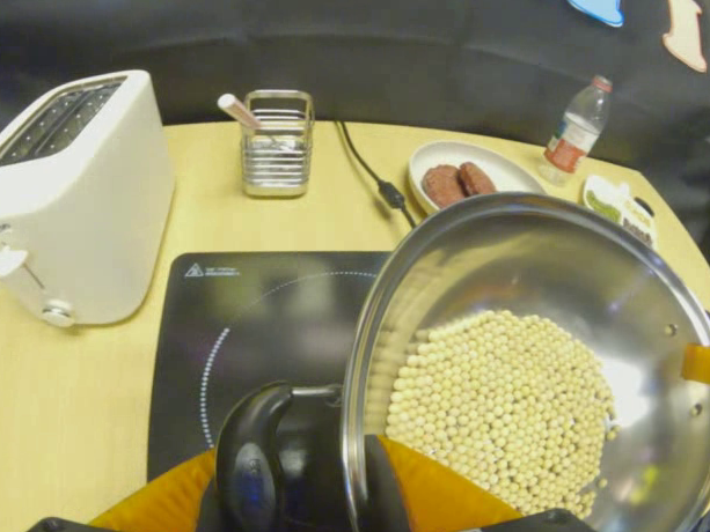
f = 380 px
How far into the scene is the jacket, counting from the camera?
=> not found
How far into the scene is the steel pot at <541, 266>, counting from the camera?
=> 24.3 cm
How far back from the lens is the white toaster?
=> 15.9 cm
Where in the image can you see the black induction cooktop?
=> <240, 323>
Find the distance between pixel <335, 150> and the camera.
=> 49.5 cm
